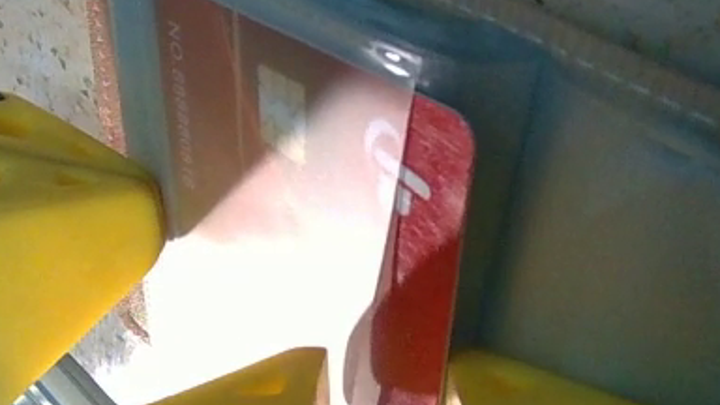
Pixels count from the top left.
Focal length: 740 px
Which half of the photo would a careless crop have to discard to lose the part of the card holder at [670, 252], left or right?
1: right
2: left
1

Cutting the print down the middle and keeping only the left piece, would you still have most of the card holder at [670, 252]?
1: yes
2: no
2

